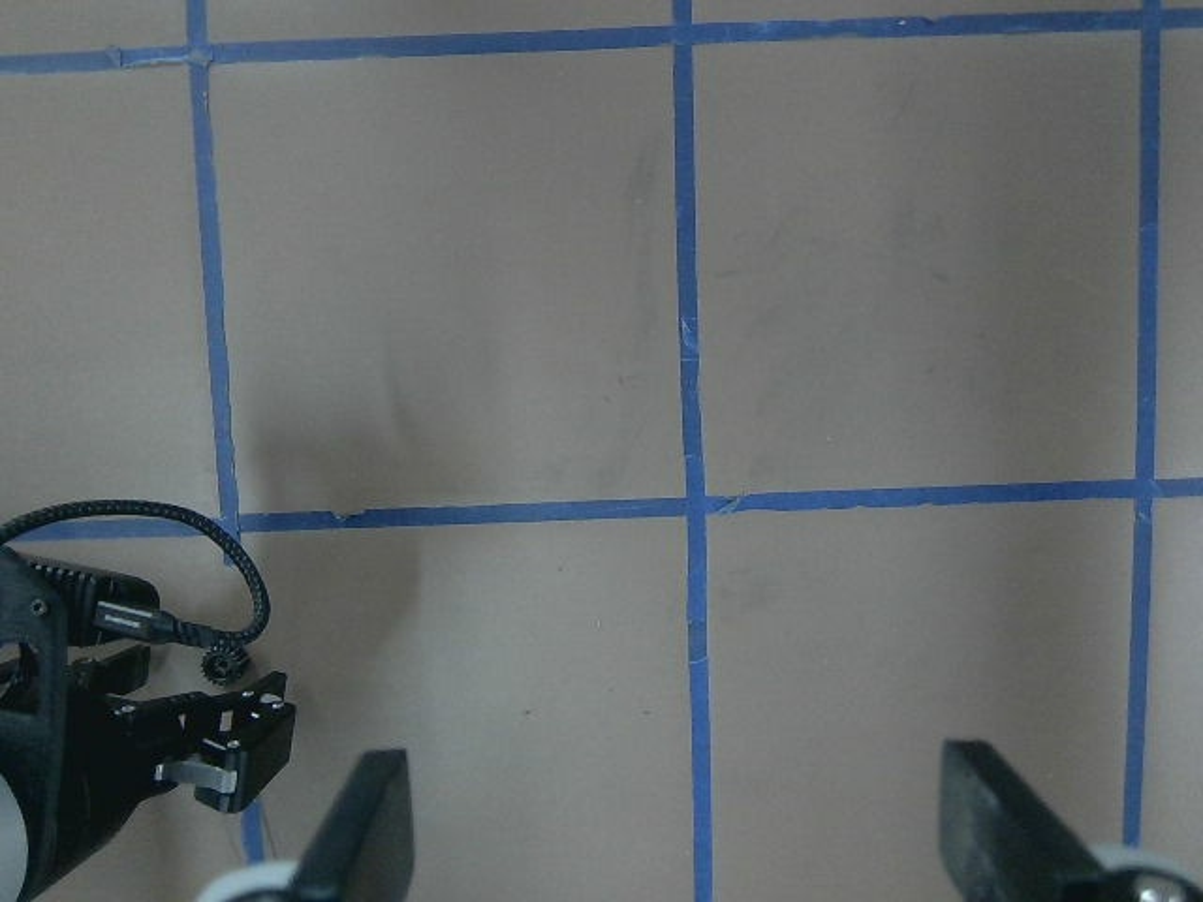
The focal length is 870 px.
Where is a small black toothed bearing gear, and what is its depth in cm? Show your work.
Position in the image: (222, 666)
Endpoints: (205, 676), (244, 650)
Span in pixels = √((244 - 205)² + (676 - 650)²) = 47 px
Actual span ≈ 2.5 cm
Distance = focal length × actual span / span in pixels = 870 × 2.5 / 47 = 46.3 cm
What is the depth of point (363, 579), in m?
0.466
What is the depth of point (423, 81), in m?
0.440
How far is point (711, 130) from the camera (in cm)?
44.3
